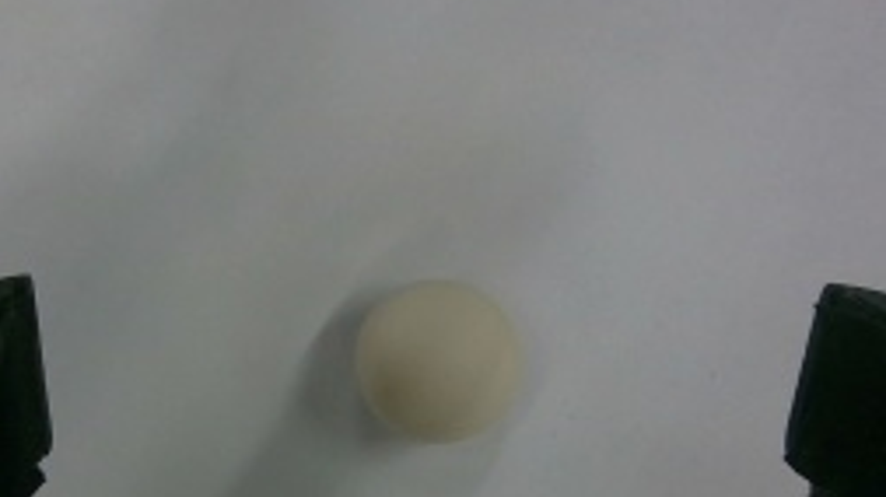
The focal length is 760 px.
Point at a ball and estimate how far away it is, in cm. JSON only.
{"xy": [439, 362], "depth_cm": 17.1}
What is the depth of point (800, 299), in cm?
21.0
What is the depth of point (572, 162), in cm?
21.8
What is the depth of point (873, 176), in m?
0.217
